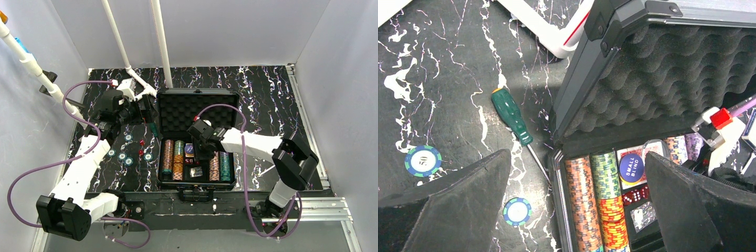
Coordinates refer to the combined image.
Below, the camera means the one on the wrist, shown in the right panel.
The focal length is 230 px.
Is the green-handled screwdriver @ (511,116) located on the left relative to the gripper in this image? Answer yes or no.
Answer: Yes
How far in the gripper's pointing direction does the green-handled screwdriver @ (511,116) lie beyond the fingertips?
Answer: 0.131 m
